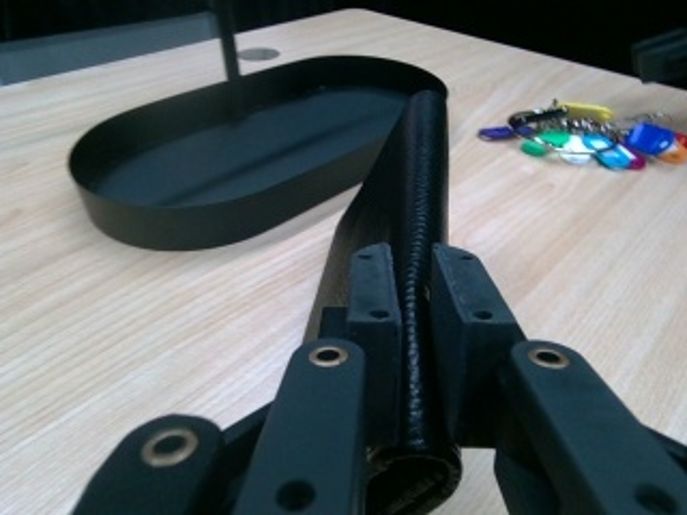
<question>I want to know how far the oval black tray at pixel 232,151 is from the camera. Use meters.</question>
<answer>About 0.363 meters.</answer>
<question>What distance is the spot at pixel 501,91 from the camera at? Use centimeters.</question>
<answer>46.0 centimeters from the camera.</answer>
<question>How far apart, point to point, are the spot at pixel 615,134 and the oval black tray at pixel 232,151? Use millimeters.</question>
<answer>Roughly 307 millimeters.</answer>
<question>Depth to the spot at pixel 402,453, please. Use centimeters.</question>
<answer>It's about 8.2 centimeters away.</answer>
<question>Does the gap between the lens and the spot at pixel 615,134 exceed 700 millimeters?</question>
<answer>No.</answer>
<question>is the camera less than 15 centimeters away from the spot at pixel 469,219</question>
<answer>No.</answer>
